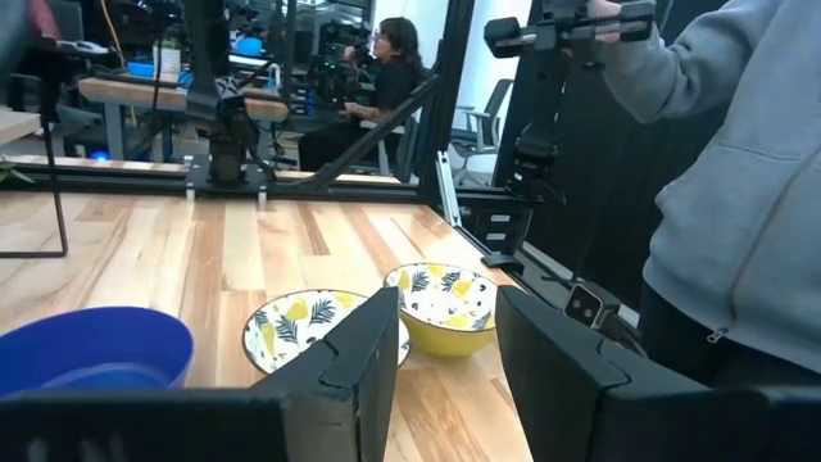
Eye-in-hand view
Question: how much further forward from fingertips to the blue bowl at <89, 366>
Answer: 15.1cm.

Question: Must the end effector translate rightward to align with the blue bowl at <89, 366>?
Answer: No.

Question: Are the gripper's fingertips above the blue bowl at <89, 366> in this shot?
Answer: Yes.

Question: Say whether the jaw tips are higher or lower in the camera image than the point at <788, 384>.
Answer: Higher.

